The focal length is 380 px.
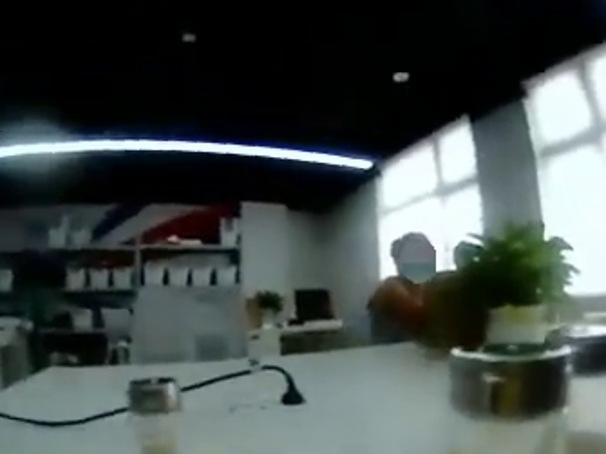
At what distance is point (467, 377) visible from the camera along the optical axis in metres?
0.136

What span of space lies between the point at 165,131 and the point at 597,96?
4.312 m

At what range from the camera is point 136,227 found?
535.9cm

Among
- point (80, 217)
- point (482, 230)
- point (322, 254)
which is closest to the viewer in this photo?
point (482, 230)

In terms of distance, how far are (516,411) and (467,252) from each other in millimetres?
976

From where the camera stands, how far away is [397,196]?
182.55 inches

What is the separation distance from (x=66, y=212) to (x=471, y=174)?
5.510 m

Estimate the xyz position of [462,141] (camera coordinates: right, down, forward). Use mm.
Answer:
(1579, -924, 3570)

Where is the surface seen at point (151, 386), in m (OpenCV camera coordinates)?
(-0.125, 0.119, 0.265)

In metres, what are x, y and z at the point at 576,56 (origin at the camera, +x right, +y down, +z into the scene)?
(2.044, -1.496, 2.212)

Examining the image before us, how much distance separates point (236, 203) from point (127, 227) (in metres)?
1.757

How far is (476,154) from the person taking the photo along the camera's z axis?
3355 millimetres

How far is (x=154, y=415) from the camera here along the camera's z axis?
0.839 feet

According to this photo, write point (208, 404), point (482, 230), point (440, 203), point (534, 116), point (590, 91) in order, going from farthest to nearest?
point (440, 203) > point (482, 230) > point (534, 116) > point (590, 91) > point (208, 404)

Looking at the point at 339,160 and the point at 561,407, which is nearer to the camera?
the point at 561,407

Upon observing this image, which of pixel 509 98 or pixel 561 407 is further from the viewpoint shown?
pixel 509 98

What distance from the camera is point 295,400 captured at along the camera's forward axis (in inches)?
20.70

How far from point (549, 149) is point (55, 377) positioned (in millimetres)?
3284

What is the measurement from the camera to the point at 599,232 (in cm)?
204.1

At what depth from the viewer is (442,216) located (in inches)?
149.38

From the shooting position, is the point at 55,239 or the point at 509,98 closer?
the point at 509,98

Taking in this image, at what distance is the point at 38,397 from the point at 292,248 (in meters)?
5.500

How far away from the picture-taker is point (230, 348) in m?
1.460
